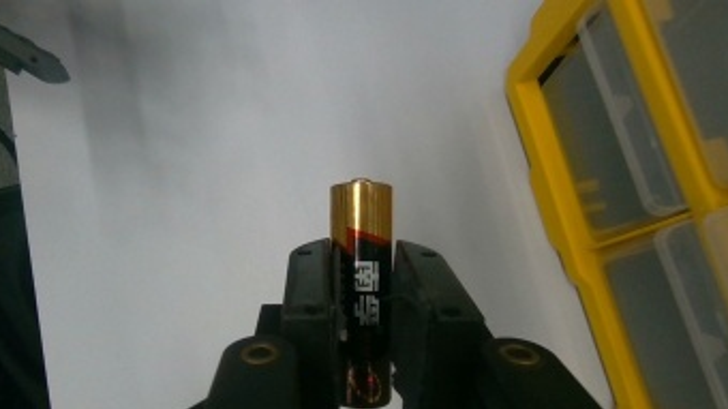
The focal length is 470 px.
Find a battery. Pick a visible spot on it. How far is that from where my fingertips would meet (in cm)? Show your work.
Where the fingertips would meet: pixel (353, 283), depth: about 11.2 cm
Battery: pixel (358, 198), depth: about 10.1 cm
Forward = object depth - fingertip depth = 10.1 - 11.2 = -1.1 cm
Right of the fingertips: about 0.0 cm
Down from the fingertips: about -1.9 cm
Straight-line distance = sqrt(forward^2 + right^2 + down^2) = sqrt((-1.1)^2 + 0.0^2 + (-1.9)^2) = 2.2 cm
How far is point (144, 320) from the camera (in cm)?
30.8
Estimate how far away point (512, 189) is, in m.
0.327
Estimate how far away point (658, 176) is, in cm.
22.2
